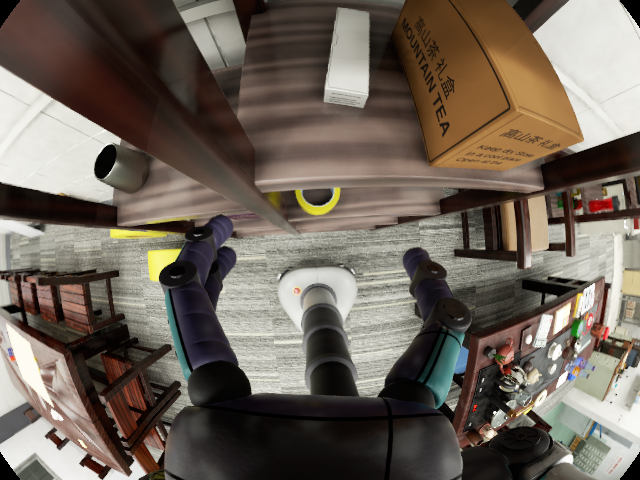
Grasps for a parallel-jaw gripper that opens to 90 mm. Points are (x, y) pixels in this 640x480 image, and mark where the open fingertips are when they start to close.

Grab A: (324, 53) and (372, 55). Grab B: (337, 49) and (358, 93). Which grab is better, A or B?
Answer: A

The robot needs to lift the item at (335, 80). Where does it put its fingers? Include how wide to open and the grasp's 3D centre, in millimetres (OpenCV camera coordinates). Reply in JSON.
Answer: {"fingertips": [[322, 50], [374, 58]], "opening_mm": 66, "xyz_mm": [36, -231, 220]}

